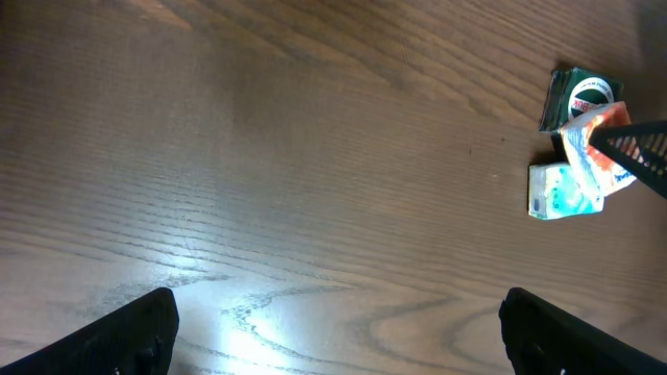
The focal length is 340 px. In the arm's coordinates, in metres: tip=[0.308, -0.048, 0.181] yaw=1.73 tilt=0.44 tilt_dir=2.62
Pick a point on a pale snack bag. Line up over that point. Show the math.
Pale snack bag: at (602, 177)
Spot straight below the gripper: (267, 202)
Offset right in the picture ≈ 0.310 m
Offset up in the picture ≈ 0.020 m
Picture right, in the arm's axes = (cos(yaw), sin(yaw)) = (cos(1.73), sin(1.73)) = (-0.159, 0.987)
Picture up, in the arm's axes = (-sin(yaw), cos(yaw)) = (-0.987, -0.159)
Move = offset right × picture right + offset up × picture up = 0.310 × (-0.159, 0.987) + 0.020 × (-0.987, -0.159) = (-0.069, 0.303) m
Target = tip + move = (0.308, -0.048) + (-0.069, 0.303) = (0.239, 0.255) m
Distance to move = √((-0.069)² + 0.303²) = 0.311 m
Lined up before moving (within 0.02 m)? 0.311 ≥ 0.02, so no
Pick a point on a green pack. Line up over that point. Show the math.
Green pack: at (582, 90)
Spot straight below the gripper: (267, 202)
Offset right in the picture ≈ 0.287 m
Offset up in the picture ≈ 0.102 m
Picture right, in the arm's axes = (cos(yaw), sin(yaw)) = (cos(1.73), sin(1.73)) = (-0.159, 0.987)
Picture up, in the arm's axes = (-sin(yaw), cos(yaw)) = (-0.987, -0.159)
Move = offset right × picture right + offset up × picture up = 0.287 × (-0.159, 0.987) + 0.102 × (-0.987, -0.159) = (-0.146, 0.267) m
Target = tip + move = (0.308, -0.048) + (-0.146, 0.267) = (0.162, 0.219) m
Distance to move = √((-0.146)² + 0.267²) = 0.304 m
Lined up before moving (within 0.02 m)? 0.304 ≥ 0.02, so no
